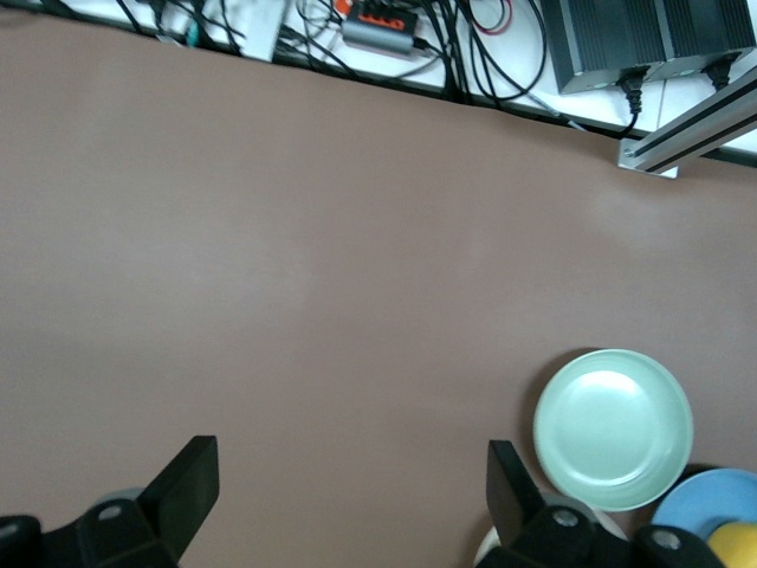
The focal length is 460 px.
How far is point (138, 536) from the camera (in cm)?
9.4
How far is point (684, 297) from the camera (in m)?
0.603
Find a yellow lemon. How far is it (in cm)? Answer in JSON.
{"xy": [735, 541], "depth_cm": 54.2}
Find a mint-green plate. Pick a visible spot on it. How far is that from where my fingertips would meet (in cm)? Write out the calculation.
Where the fingertips would meet: pixel (353, 462), depth ≈ 16.4 cm
Mint-green plate: pixel (613, 425), depth ≈ 58.3 cm
Forward = object depth - fingertip depth = 58.3 - 16.4 = 41.9 cm
Right of the fingertips ≈ 30.6 cm
Down from the fingertips ≈ 11.2 cm
Total distance = √(forward² + right² + down²) = √(41.9² + 30.6² + 11.2²) = 53.1 cm
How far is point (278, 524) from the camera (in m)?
0.556
